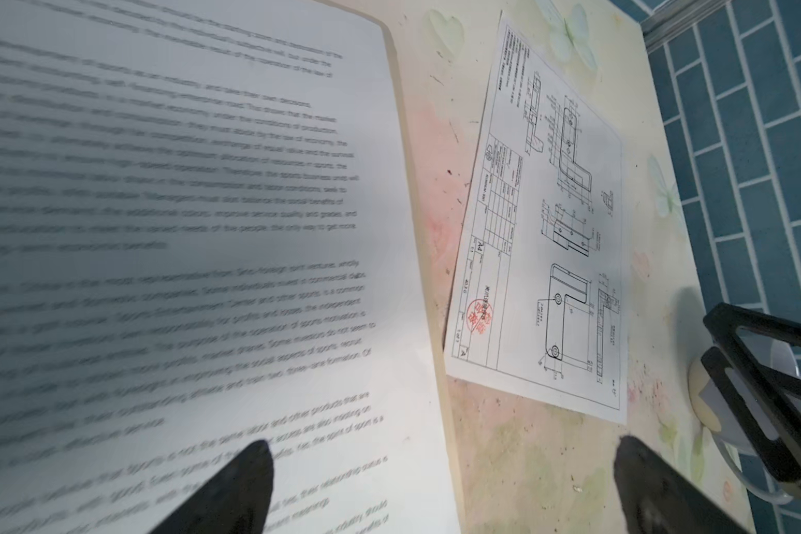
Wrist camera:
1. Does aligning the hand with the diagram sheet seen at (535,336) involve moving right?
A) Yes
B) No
A
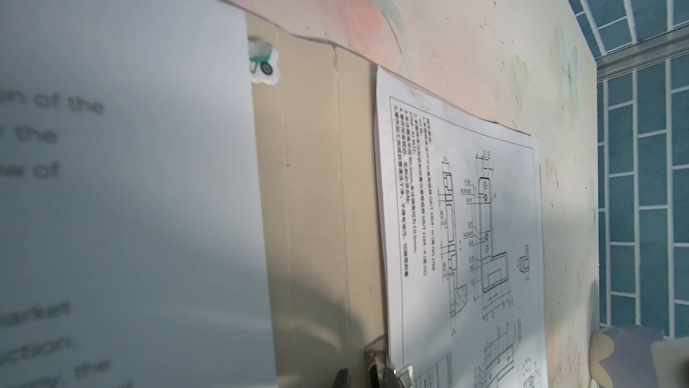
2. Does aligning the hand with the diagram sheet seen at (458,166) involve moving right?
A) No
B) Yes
B
